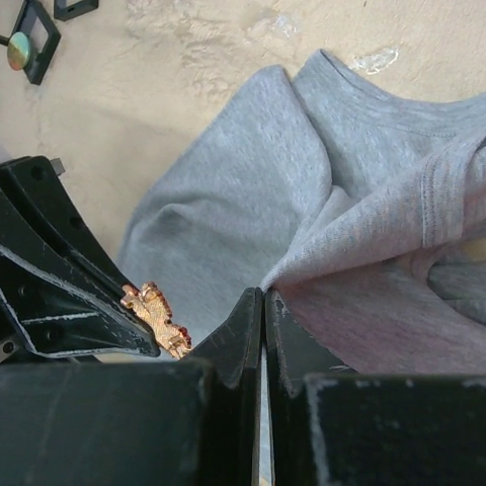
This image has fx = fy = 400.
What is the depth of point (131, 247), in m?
0.379
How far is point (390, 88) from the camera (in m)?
0.237
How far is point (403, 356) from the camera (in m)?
0.190
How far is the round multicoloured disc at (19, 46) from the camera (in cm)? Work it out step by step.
Real size ≈ 4.3 cm
Opposite edges: (19, 31), (19, 69)
Size in the image = 69 - 31 = 38 px
Depth = focal length * real size / size in the image = 400 * 4.3 / 38 = 45.3 cm
